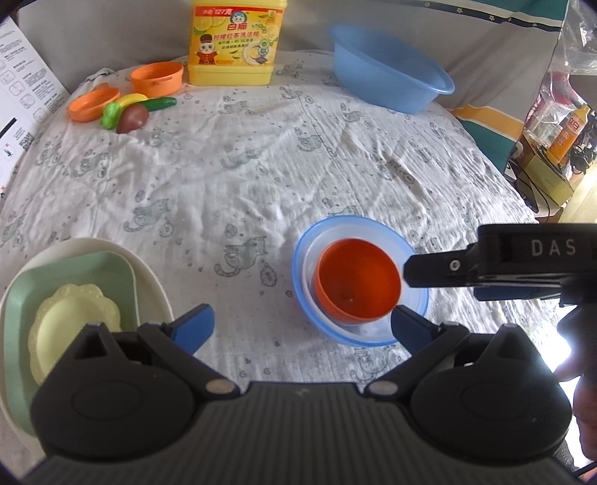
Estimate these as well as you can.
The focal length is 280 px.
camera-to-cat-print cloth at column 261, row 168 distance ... 29.9 centimeters
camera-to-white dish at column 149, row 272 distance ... 17.7 centimeters
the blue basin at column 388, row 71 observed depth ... 37.1 centimeters
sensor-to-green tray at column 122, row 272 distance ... 17.7 centimeters
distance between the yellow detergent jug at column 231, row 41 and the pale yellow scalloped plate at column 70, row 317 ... 42.4 centimeters
